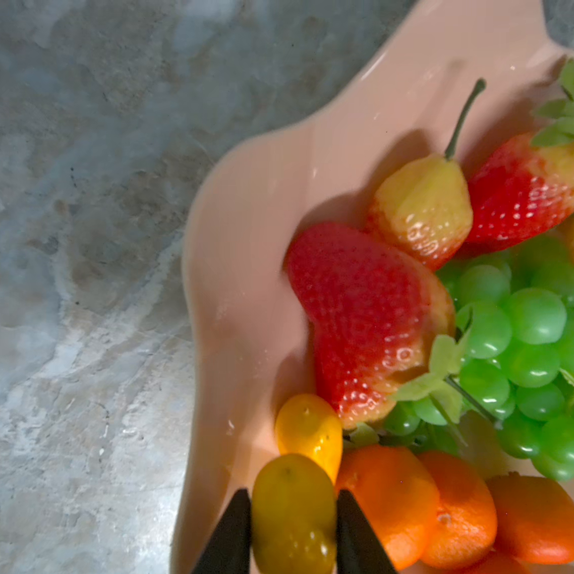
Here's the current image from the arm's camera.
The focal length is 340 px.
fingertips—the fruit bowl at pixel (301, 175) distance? That's about 3.5 inches.
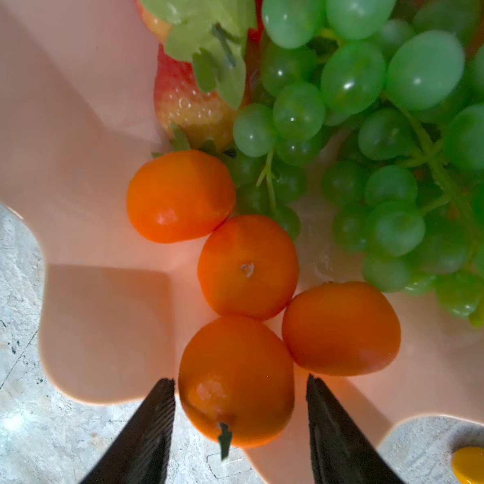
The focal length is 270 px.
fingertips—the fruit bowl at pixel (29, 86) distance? That's about 5.0 inches.
